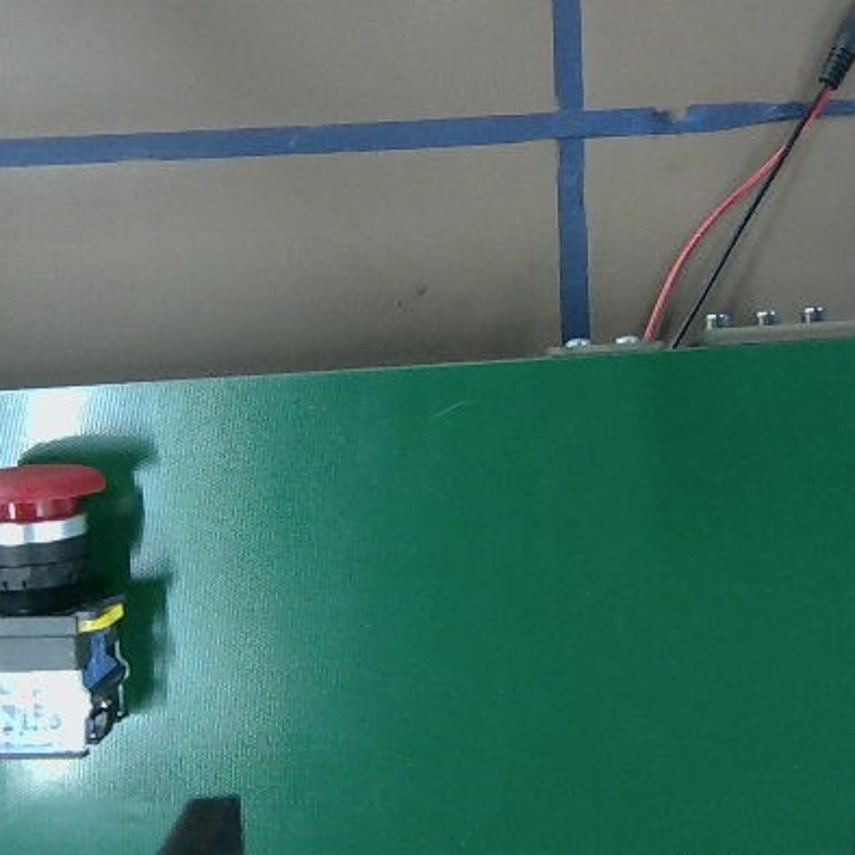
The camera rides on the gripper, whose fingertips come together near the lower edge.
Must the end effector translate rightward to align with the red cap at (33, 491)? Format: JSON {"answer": false}
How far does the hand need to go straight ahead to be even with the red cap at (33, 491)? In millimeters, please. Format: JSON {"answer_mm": 127}
